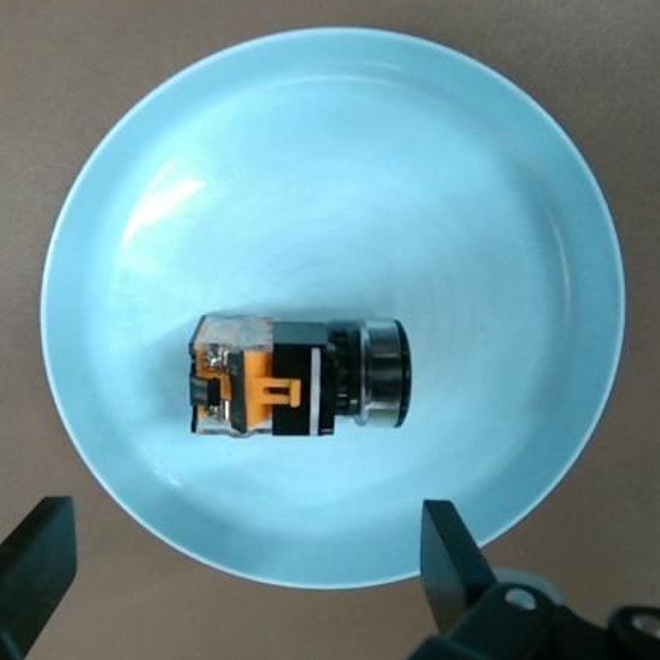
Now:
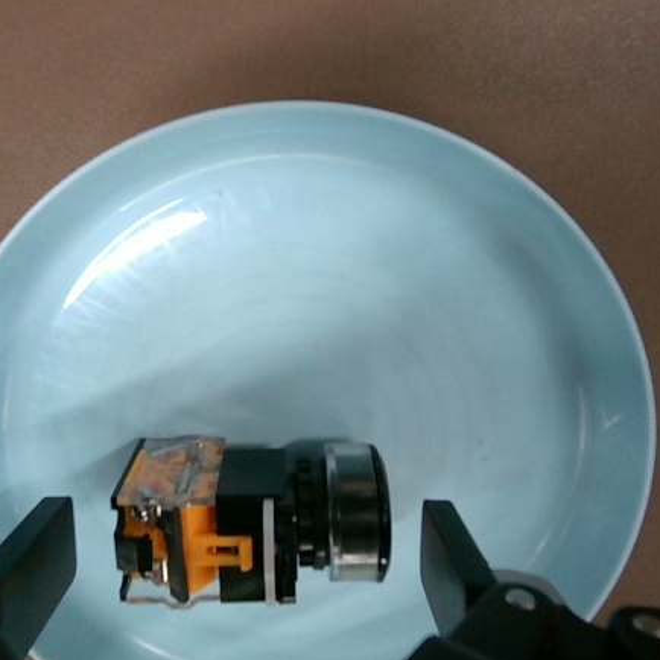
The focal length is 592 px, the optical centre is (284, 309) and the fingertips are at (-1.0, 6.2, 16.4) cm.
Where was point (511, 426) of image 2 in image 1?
[507, 315]
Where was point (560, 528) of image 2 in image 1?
[542, 403]
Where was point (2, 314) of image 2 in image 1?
[95, 206]
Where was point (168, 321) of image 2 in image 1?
[229, 215]
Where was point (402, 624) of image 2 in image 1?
[412, 483]
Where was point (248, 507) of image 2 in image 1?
[299, 354]
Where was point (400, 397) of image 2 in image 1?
[419, 287]
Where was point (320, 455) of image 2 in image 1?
[354, 326]
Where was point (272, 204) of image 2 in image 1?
[321, 119]
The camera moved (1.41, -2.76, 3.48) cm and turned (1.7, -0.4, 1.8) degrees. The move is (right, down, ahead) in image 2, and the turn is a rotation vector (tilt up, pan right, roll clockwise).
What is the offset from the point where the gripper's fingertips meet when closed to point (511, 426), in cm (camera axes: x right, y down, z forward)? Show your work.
Match in image 1: (507, 315)
Lens distortion: small
Without the rotation = (507, 315) rotated by (-1.7, 0.4, -1.8) degrees = (512, 326)
Disparity in y = 326 - 426 = -100 px
Pixels from centre = 326 - 309 = 17 px
Depth = (focal length * move down - pixels from centre * move ahead) / disparity = (592 * (-2.76) - 17 * 3.48) / (-100) = (-1633.92 - 59.16) / (-100) = -1693.08 / (-100) = 16.9 cm
Right of the camera = (x - centre x) * depth / focal length = (511 - 284) * 16.9 / 592 = 6.5 cm
Down from the camera = (y - centre y) * depth / focal length = (426 - 309) * 16.9 / 592 = 3.3 cm
From the fingertips = (right, down, depth) - fingertips = (6.5, 3.3, 16.9) - (-1.0, 6.2, 16.4) = (7.5, -2.9, 0.5) cm
Is that point where the fingertips would close? no
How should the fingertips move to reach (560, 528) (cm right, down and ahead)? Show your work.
Match in image 1: (542, 403)
Lens distortion: small
Without the rotation = (542, 403) rotated by (-1.7, 0.4, -1.8) degrees = (551, 413)
Disparity in y = 413 - 528 = -115 px
Pixels from centre = 413 - 309 = 104 px
Depth = (focal length * move down - pixels from centre * move ahead) / disparity = (592 * (-2.76) - 104 * 3.48) / (-115) = (-1633.92 - 361.92) / (-115) = -1995.84 / (-115) = 17.4 cm
Right of the camera = (x - centre x) * depth / focal length = (560 - 284) * 17.4 / 592 = 8.1 cm
Down from the camera = (y - centre y) * depth / focal length = (528 - 309) * 17.4 / 592 = 6.4 cm
From the fingertips = (right, down, depth) - fingertips = (8.1, 6.4, 17.4) - (-1.0, 6.2, 16.4) = (9.1, 0.2, 1.0) cm
Is that point where the fingertips would close? no
